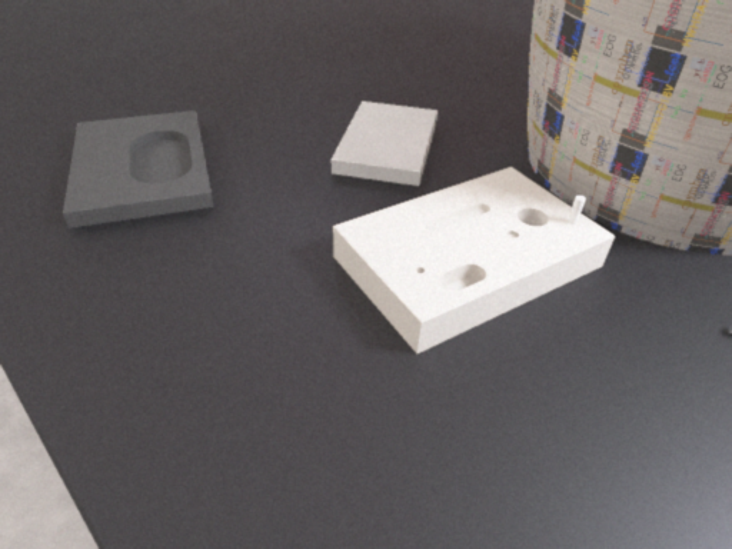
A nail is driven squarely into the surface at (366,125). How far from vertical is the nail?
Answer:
0°.
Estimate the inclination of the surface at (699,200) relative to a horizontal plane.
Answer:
78°.
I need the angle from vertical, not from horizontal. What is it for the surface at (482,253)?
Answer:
90°.
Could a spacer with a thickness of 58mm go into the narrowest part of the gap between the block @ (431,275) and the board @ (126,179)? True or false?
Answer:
True.
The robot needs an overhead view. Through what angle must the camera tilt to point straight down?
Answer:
48°.
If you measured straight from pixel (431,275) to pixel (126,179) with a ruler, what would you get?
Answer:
217mm.
